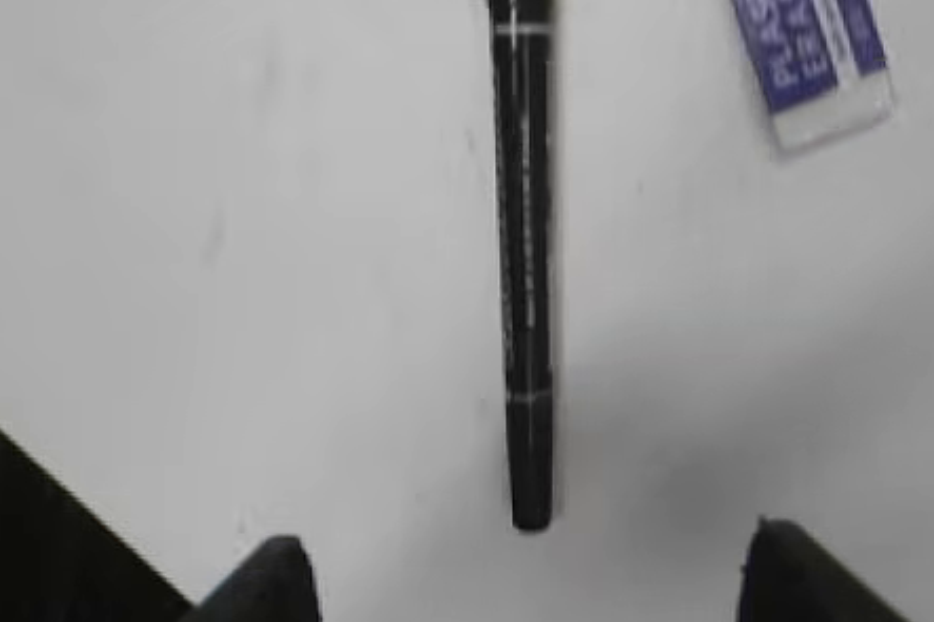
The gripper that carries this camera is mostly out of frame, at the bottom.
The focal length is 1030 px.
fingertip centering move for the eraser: Right 4.4 cm, then up 5.9 cm.
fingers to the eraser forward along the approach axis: 7.0 cm.
